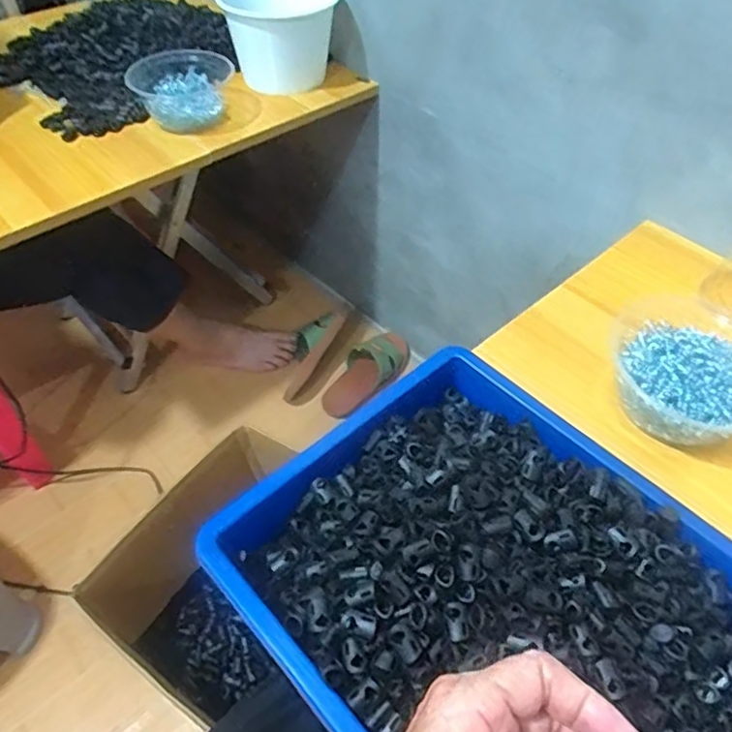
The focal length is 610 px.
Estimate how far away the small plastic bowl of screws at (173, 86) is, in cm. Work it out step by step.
Opposite edges: (124, 75), (233, 75)
Physical span ~ 14.9 cm
Apparent span = 233 - 124 = 109 px
Depth = focal length * physical span / apparent span = 610 * 14.9 / 109 = 83.4 cm
